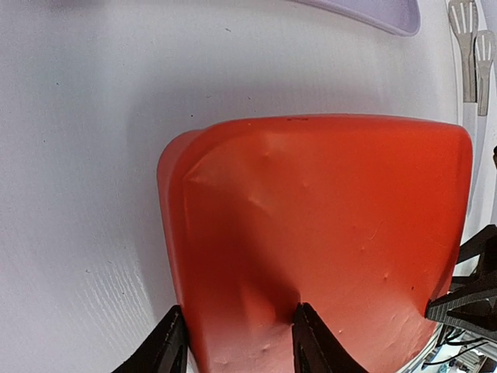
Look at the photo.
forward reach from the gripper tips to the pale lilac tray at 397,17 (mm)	138
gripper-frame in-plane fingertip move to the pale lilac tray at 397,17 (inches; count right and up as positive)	5, 5
